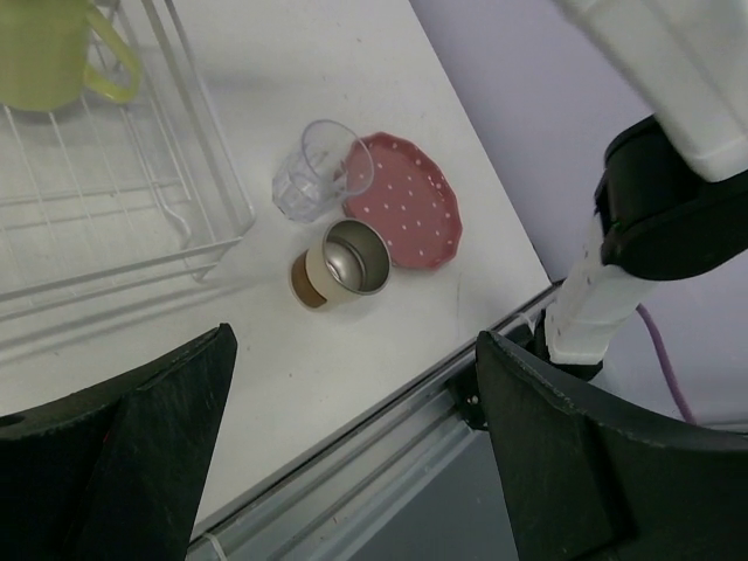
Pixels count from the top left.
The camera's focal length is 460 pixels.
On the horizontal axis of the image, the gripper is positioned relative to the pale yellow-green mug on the right.
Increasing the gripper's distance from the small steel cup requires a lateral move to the right.
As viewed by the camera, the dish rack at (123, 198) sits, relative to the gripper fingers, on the left.
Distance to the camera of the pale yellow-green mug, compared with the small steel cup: closer.
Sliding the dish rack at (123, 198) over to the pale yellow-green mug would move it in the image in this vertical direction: up.
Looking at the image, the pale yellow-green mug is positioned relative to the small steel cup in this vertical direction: up.
